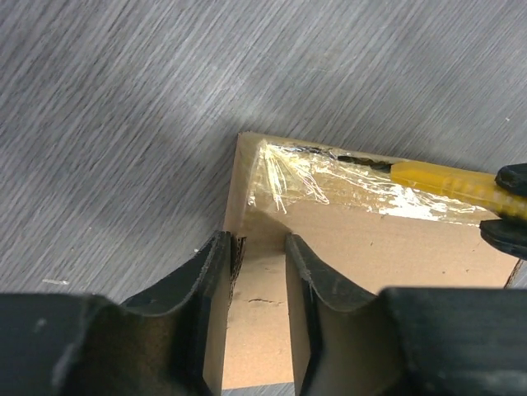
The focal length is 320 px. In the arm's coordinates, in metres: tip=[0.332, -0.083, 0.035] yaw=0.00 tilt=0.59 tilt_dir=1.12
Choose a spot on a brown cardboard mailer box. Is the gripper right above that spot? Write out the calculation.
Brown cardboard mailer box: pixel (384, 233)
Going straight down, the gripper lands at: (257, 239)
Gap right in the image ≈ 0.066 m
Gap up in the image ≈ -0.003 m
Image right, in the arm's axes = (cos(yaw), sin(yaw)) = (cos(0.00), sin(0.00)) = (1.000, 0.000)
Image up, in the arm's axes = (-sin(yaw), cos(yaw)) = (0.000, 1.000)
Move = gap right · image right + gap up · image up = 0.066 · (1.000, 0.000) + (-0.003) · (0.000, 1.000) = (0.066, -0.003) m
New position = tip + move = (0.332, -0.083) + (0.066, -0.003) = (0.398, -0.086) m
Length of the move = √(0.066² + (-0.003)²) = 0.066 m
Lined up (within 0.02 m)? 0.066 ≥ 0.02, so no
